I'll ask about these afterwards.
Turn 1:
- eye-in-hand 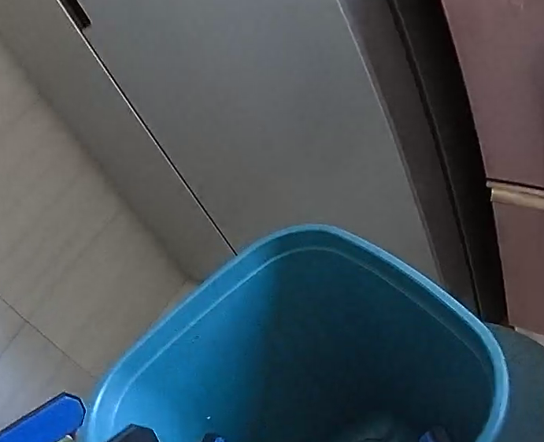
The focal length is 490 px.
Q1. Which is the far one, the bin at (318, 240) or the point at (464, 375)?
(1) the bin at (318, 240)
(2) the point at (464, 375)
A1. 1

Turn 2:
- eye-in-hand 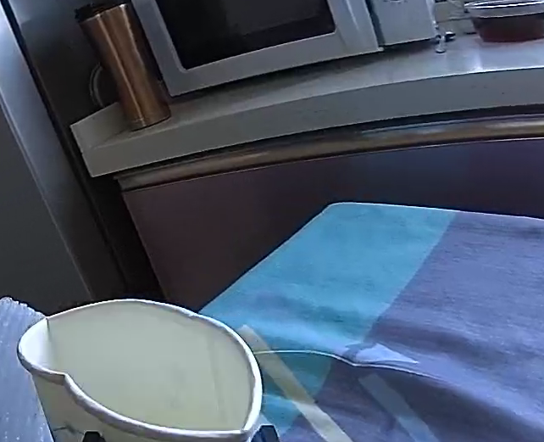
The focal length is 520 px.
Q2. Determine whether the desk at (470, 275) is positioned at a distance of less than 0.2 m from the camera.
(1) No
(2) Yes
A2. 1

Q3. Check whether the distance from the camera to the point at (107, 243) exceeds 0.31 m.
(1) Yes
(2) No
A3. 1

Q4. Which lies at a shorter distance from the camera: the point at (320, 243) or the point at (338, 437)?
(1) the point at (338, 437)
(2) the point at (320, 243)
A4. 1

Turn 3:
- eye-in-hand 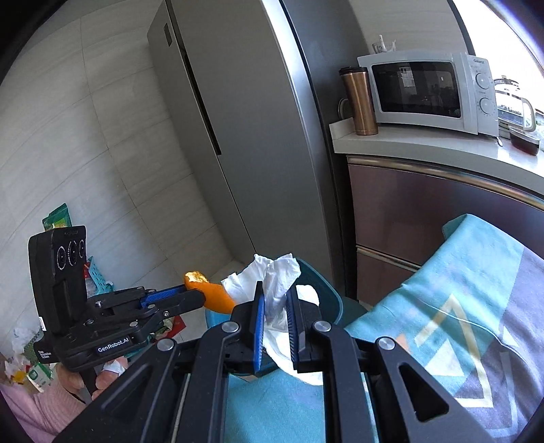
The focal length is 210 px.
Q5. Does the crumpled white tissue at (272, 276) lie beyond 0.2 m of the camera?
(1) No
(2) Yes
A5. 1

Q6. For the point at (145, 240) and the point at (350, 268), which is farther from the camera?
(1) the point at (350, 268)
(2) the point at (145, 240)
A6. 2

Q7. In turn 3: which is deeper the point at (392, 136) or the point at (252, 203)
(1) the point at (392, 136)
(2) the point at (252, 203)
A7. 2

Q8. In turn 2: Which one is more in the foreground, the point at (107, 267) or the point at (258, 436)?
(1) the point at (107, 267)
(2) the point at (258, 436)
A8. 2

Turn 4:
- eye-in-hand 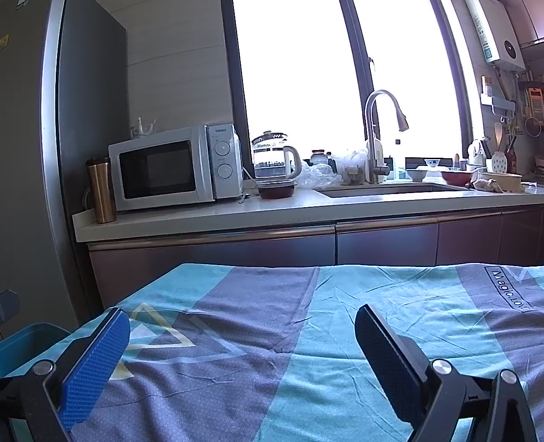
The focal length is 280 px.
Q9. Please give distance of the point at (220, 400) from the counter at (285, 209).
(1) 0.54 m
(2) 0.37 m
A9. 1

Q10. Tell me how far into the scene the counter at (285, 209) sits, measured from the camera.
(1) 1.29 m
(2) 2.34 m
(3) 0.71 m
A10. 3

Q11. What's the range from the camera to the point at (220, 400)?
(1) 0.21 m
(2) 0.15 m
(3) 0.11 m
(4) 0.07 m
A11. 1

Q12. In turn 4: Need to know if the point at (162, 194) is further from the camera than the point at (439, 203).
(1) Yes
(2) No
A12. 1

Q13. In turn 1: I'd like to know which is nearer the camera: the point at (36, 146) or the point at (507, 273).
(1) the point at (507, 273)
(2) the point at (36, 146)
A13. 1

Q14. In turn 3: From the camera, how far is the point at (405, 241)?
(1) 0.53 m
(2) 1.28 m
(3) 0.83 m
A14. 1

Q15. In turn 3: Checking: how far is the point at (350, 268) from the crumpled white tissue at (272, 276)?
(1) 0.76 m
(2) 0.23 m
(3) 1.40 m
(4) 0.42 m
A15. 1

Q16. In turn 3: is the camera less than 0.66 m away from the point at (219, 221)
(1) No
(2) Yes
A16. 1

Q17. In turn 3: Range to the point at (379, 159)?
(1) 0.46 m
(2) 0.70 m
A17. 1

